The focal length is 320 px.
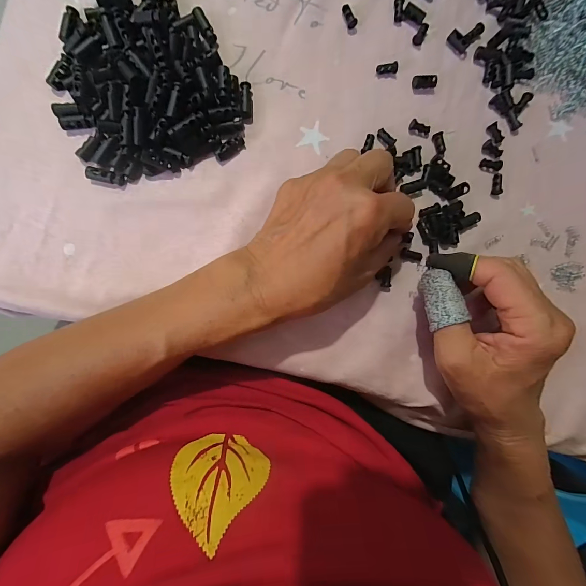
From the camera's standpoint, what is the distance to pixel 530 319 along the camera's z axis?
0.18 metres

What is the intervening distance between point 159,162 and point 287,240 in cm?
12.1

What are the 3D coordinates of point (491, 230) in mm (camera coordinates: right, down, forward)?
(167, -53, 265)

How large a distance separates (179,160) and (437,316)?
0.708 ft

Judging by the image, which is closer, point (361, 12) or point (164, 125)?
point (164, 125)

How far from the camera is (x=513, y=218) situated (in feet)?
0.89

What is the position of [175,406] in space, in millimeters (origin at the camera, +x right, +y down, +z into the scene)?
(-87, 84, 233)

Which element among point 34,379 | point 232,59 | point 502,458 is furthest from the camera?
point 232,59

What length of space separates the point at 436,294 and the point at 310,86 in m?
0.19

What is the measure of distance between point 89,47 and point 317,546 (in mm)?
344

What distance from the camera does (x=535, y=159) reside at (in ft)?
0.89

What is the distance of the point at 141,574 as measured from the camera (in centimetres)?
12.5

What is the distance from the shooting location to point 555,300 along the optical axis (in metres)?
0.27

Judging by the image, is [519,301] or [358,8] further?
[358,8]

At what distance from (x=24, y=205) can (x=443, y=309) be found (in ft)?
0.99

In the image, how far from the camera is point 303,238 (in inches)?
7.24

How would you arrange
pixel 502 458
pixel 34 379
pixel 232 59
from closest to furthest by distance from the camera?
pixel 34 379 → pixel 502 458 → pixel 232 59

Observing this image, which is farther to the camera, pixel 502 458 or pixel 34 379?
pixel 502 458

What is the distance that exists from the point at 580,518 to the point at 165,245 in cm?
65.6

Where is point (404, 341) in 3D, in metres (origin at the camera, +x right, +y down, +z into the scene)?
(0.089, 0.039, 0.251)

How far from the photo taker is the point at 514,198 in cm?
26.9

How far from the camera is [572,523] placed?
0.46m

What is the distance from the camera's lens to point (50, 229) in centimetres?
22.8
